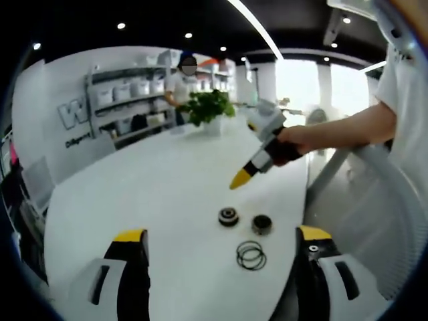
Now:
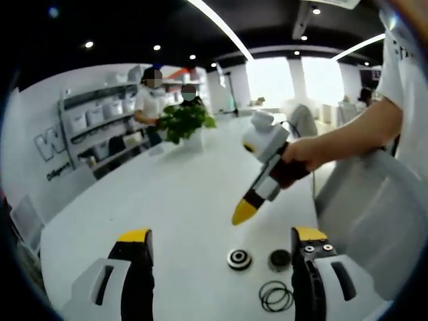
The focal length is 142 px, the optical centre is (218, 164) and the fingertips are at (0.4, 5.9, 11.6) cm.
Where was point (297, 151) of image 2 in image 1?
[292, 134]
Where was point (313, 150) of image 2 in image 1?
[307, 136]
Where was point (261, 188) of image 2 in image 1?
[256, 159]
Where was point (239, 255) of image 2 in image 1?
[229, 212]
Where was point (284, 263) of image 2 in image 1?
[265, 225]
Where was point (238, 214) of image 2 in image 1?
[236, 180]
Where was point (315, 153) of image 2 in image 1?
[308, 139]
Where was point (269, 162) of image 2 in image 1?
[265, 140]
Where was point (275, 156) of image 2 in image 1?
[271, 135]
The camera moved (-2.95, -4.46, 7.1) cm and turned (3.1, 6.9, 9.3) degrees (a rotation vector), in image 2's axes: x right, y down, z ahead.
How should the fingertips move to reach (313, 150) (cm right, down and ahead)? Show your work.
In image 1: (307, 136)
Lens distortion: too large to triangulate
Depth ≈ 19.7 cm
Right of the camera ≈ 15.8 cm
Down from the camera ≈ -2.3 cm
Offset = (right, down, depth) − fingertips = (15.8, -2.3, 19.7) − (0.4, 5.9, 11.6) = (15.4, -8.2, 8.1) cm
Would the fingertips close on that exact spot? no
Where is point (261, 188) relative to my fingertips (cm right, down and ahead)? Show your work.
In image 1: (256, 159)
Lens distortion: too large to triangulate
Depth ≈ 20.4 cm
Right of the camera ≈ 6.5 cm
Down from the camera ≈ 3.7 cm
Offset = (right, down, depth) − fingertips = (6.5, 3.7, 20.4) − (0.4, 5.9, 11.6) = (6.1, -2.2, 8.8) cm
Would the fingertips close on that exact spot? no
